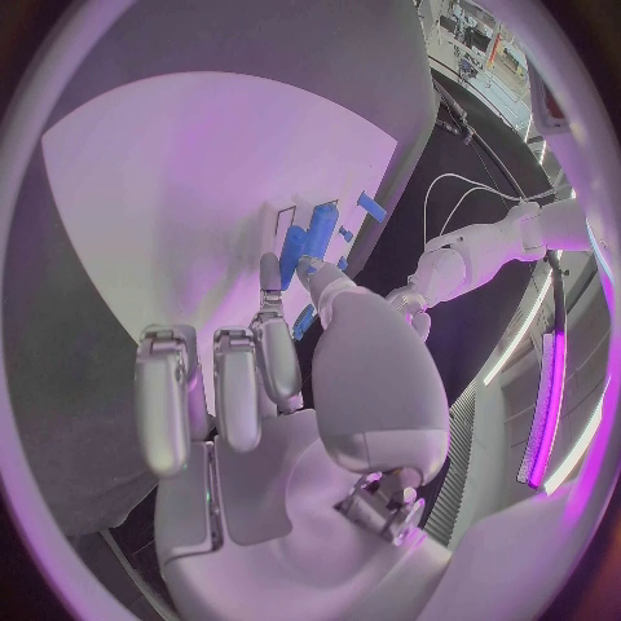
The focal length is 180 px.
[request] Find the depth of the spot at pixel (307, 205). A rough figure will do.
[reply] Looking through the camera, the spot at pixel (307, 205) is about 6 inches away.
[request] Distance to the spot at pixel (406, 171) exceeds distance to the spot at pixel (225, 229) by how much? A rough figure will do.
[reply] In this image, the spot at pixel (406, 171) is behind the spot at pixel (225, 229) by roughly 12 inches.
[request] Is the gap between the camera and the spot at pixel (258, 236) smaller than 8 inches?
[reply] yes
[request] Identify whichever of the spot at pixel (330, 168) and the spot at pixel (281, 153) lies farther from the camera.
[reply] In terms of distance to the camera, between the spot at pixel (330, 168) and the spot at pixel (281, 153) the larger belongs to the spot at pixel (330, 168).
